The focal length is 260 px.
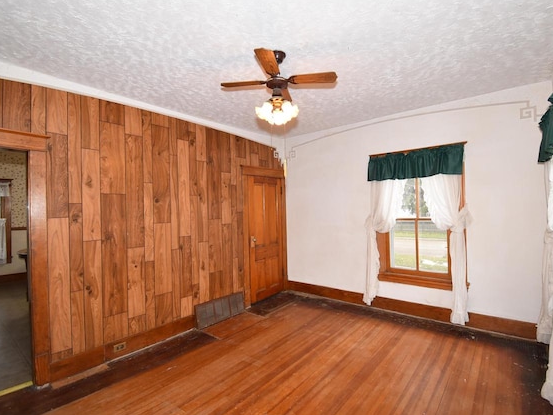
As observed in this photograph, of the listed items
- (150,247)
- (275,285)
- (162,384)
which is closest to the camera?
(162,384)

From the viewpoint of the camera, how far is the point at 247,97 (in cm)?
317

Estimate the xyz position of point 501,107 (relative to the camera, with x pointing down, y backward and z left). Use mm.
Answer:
(-1180, -3058, -2665)

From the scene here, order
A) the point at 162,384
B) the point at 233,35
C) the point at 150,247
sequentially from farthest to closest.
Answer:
the point at 150,247
the point at 162,384
the point at 233,35

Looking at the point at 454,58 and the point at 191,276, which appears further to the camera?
the point at 191,276

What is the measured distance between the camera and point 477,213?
3216 millimetres

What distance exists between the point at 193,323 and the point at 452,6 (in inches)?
164

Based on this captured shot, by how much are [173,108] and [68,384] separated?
3.15 m

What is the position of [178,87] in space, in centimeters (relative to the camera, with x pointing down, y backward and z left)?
(-130, -289, 106)

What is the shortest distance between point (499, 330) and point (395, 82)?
3.15 metres

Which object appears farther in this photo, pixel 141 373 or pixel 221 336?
pixel 221 336

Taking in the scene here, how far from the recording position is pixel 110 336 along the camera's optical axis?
2898mm

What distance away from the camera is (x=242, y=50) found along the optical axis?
224 centimetres

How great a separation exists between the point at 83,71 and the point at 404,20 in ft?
9.23

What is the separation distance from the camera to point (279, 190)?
5.11 meters

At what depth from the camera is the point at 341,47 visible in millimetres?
2220

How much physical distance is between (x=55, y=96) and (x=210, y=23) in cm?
187

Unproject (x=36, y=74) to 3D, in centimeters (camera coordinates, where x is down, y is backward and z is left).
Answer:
(-124, -254, 224)

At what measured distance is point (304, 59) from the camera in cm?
240

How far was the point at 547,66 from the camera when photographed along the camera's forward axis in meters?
2.54

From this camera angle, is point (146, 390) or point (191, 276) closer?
point (146, 390)

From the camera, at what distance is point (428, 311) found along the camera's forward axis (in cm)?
355

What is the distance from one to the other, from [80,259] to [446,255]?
437cm
